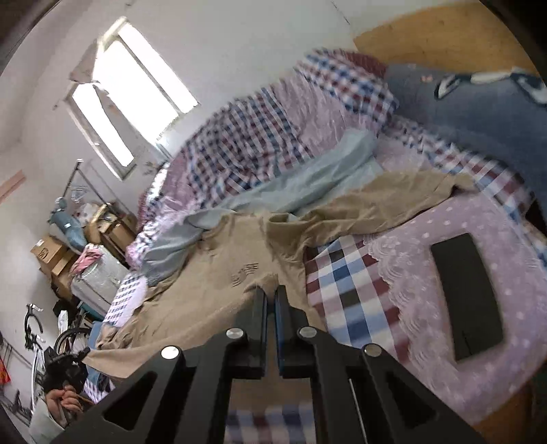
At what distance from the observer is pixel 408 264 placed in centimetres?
23.9

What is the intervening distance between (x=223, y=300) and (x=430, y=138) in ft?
2.190

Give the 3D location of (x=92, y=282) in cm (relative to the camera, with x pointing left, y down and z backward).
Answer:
(127.9, 32.6, -108.6)

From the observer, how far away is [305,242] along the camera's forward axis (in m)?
0.389

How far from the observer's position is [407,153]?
43.1 cm

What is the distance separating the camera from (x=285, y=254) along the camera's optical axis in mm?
407

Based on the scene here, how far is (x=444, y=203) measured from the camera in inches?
10.08

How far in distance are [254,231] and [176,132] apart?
3.958 feet

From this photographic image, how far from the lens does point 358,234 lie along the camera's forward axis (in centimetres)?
34.0

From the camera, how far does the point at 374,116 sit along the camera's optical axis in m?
0.526

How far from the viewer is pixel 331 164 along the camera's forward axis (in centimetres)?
52.1

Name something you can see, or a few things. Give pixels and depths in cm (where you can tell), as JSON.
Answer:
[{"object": "black flat case", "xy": [468, 297]}, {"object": "bed", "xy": [478, 222]}, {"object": "tan garment", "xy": [212, 273], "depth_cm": 51.7}]

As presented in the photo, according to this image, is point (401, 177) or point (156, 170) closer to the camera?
point (401, 177)

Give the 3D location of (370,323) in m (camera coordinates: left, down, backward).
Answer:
(-0.122, 0.106, -0.221)

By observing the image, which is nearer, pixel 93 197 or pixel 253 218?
pixel 253 218

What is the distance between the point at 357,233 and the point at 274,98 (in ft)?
2.672

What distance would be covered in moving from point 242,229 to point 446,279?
0.463 m

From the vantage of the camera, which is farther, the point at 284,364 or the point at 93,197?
the point at 93,197
